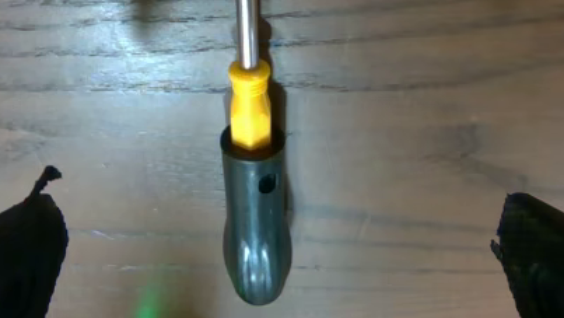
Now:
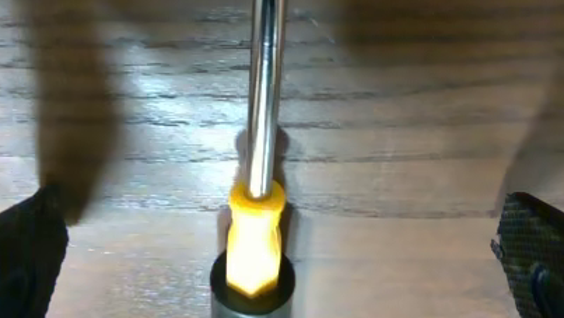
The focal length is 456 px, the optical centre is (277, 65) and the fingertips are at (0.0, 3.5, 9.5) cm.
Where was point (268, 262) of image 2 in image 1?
[261, 121]
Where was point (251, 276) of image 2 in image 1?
[249, 132]
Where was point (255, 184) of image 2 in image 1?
[246, 58]
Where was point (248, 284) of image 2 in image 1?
[247, 138]
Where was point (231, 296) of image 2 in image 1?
[235, 149]
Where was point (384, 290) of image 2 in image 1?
[359, 154]
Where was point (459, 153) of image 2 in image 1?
[404, 33]
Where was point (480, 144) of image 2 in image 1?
[419, 25]
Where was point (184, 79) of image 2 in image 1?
out of view
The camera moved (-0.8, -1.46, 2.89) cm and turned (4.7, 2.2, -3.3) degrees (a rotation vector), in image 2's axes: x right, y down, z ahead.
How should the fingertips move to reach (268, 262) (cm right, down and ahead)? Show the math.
Same point in image 1: (261, 121)
Lens distortion: small
Without the rotation = (261, 121) rotated by (-4.7, -2.2, 3.3) degrees = (239, 158)
Disparity in y = 158 - 262 = -104 px
Pixels from centre = 158 - 65 = 93 px
Depth = (focal length * move down - pixels from centre * move ahead) / disparity = (456 * (-1.46) - 93 * 2.89) / (-104) = (-665.76 - 268.77) / (-104) = -934.53 / (-104) = 9.0 cm
Right of the camera = (x - centre x) * depth / focal length = (268 - 277) * 9.0 / 456 = -0.2 cm
Down from the camera = (y - centre y) * depth / focal length = (262 - 65) * 9.0 / 456 = 3.9 cm
From the fingertips = (right, down, depth) - fingertips = (-0.2, 3.9, 9.0) - (0.0, 3.5, 9.5) = (-0.2, 0.4, -0.5) cm
Between the fingers? yes
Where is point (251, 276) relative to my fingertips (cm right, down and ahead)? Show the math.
Same point in image 1: (249, 132)
Lens distortion: small
Without the rotation = (249, 132) rotated by (-4.7, -2.2, 3.3) degrees = (226, 169)
Disparity in y = 169 - 276 = -107 px
Pixels from centre = 169 - 65 = 104 px
Depth = (focal length * move down - pixels from centre * move ahead) / disparity = (456 * (-1.46) - 104 * 2.89) / (-107) = (-665.76 - 300.56) / (-107) = -966.32 / (-107) = 9.0 cm
Right of the camera = (x - centre x) * depth / focal length = (251 - 277) * 9.0 / 456 = -0.5 cm
Down from the camera = (y - centre y) * depth / focal length = (276 - 65) * 9.0 / 456 = 4.2 cm
From the fingertips = (right, down, depth) - fingertips = (-0.5, 4.2, 9.0) - (0.0, 3.5, 9.5) = (-0.5, 0.7, -0.5) cm
Between the fingers? yes
